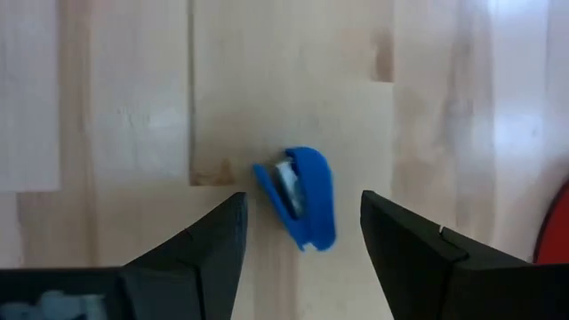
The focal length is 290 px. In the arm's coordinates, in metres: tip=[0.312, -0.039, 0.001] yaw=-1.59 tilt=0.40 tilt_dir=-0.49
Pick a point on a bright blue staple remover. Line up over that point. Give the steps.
Bright blue staple remover: at (301, 197)
Spot straight below the gripper: (310, 208)
Gap right in the picture ≈ -0.003 m
Gap up in the picture ≈ 0.004 m
Picture right, in the arm's axes = (cos(yaw), sin(yaw)) = (cos(-1.59), sin(-1.59)) = (-0.019, -1.000)
Picture up, in the arm's axes = (-sin(yaw), cos(yaw)) = (1.000, -0.019)
Move = gap right × picture right + gap up × picture up = -0.003 × (-0.019, -1.000) + 0.004 × (1.000, -0.019) = (0.004, 0.003) m
Goal = tip + move = (0.312, -0.039) + (0.004, 0.003) = (0.316, -0.036) m
Length of the move = √(0.004² + 0.003²) = 0.005 m
Lined up already (within 0.02 m)? 0.005 < 0.02, so yes
